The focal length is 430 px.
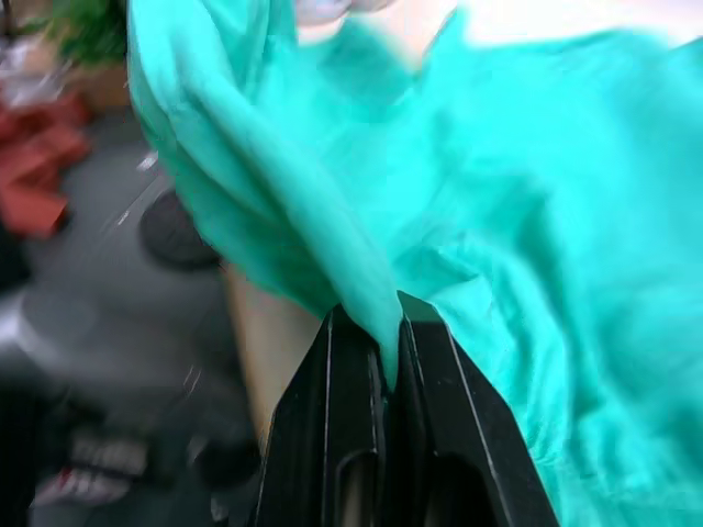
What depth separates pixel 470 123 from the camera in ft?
0.82

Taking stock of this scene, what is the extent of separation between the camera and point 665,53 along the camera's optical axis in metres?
0.31

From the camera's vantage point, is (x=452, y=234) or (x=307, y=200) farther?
(x=452, y=234)

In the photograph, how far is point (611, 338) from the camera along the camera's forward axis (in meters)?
0.15

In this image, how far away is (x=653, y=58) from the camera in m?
0.31

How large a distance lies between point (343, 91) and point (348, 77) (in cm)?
1.5

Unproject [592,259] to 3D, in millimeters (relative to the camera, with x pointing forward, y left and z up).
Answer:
(179, -99, -1)

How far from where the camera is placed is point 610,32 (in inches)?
13.54

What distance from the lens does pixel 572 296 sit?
0.16 m

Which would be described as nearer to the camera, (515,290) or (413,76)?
(515,290)

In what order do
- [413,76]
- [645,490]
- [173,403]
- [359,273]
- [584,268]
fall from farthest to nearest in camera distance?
[173,403] → [413,76] → [584,268] → [645,490] → [359,273]

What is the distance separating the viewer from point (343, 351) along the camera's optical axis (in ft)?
0.22

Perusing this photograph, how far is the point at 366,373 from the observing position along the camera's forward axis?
0.06 m

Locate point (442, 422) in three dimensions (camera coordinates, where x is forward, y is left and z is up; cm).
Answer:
(6.0, -1.2, -2.3)

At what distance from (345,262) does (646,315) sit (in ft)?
0.46

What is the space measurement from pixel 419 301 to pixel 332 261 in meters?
0.02

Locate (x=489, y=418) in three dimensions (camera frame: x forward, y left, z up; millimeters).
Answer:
(61, -19, -23)

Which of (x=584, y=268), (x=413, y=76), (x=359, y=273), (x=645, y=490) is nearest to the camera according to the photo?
(x=359, y=273)

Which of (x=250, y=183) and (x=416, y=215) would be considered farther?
(x=416, y=215)

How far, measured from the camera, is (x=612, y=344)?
0.501 feet

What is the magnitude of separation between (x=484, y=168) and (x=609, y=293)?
8.7cm

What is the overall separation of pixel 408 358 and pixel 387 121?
0.21 metres

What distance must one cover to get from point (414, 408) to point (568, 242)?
0.14m
